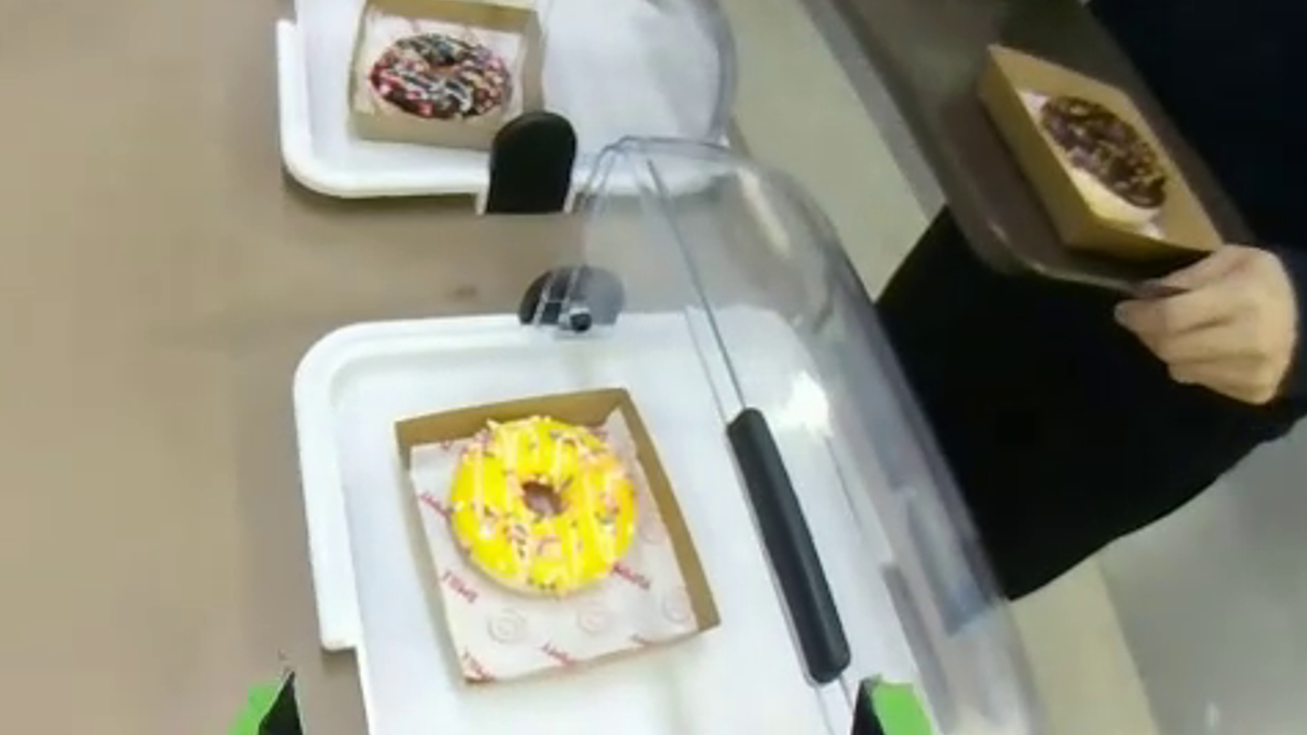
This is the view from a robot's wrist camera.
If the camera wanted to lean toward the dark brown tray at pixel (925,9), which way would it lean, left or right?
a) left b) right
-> b
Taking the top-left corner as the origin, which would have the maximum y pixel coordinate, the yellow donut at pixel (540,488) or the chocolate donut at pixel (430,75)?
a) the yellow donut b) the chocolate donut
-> a
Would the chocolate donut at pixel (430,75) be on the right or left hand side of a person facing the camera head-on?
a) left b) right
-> b
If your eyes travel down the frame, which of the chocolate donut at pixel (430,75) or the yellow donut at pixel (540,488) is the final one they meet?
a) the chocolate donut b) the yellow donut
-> b
